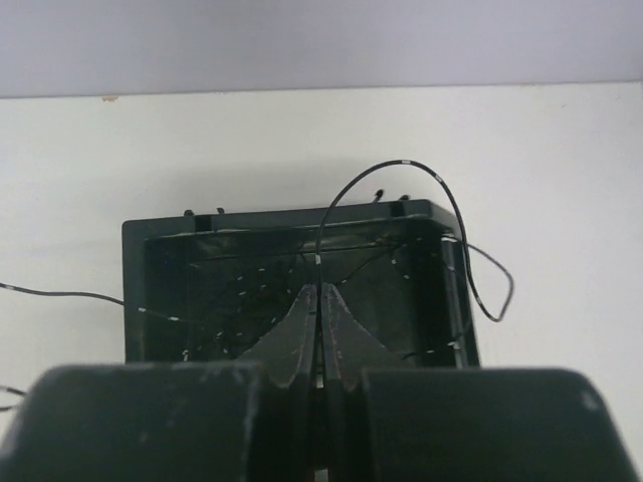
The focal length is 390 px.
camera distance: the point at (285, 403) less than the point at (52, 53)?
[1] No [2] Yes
2
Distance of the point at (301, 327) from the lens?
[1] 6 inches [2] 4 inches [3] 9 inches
2
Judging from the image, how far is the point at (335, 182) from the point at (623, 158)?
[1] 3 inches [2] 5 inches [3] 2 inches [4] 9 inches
4
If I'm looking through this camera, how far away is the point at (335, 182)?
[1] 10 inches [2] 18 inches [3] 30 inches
1
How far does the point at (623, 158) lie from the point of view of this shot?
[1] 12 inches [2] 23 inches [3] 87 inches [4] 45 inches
1
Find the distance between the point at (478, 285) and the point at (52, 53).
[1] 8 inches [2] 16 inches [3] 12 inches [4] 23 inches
3
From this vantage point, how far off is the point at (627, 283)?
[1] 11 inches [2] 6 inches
1
